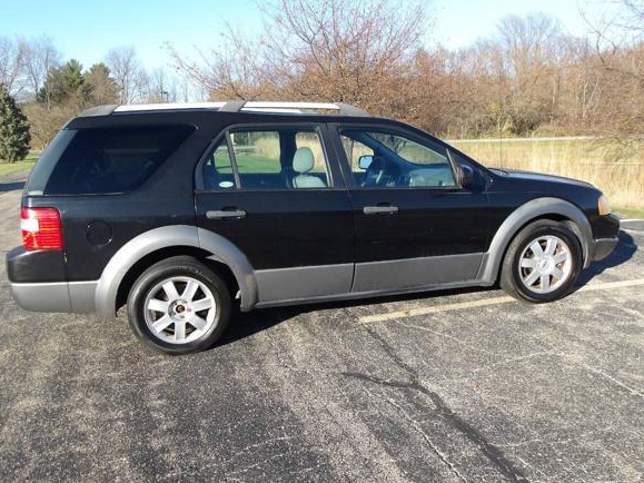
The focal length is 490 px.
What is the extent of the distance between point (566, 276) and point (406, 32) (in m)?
11.2

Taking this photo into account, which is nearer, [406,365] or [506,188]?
[406,365]

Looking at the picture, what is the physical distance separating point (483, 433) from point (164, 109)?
316 centimetres

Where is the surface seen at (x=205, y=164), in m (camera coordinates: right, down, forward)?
(-0.87, -0.57, 3.64)

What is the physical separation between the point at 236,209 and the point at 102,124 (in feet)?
3.73

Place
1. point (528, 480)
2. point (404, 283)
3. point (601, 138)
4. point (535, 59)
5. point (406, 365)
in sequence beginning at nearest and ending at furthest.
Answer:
point (528, 480)
point (406, 365)
point (404, 283)
point (601, 138)
point (535, 59)

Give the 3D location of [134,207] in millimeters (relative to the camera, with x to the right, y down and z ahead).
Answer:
(-1320, -238, 3443)

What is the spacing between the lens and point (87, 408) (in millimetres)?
2933

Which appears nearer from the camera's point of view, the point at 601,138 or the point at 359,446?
the point at 359,446

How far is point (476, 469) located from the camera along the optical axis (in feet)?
7.78

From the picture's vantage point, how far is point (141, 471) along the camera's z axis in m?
2.39

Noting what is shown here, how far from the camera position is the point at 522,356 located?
138 inches

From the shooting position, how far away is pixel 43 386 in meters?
3.20

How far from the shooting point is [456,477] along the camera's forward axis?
2.31 metres

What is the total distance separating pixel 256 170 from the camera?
150 inches

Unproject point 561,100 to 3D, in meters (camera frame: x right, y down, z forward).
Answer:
(13.00, -7.65, 26.91)

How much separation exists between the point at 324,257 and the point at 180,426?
5.42 feet

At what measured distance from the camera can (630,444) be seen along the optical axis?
254cm

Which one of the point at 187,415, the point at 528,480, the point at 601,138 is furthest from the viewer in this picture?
the point at 601,138

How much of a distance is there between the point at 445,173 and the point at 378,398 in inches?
84.0

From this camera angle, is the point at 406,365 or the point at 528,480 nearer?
the point at 528,480

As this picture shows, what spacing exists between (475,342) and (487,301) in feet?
3.09

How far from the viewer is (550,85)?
116ft
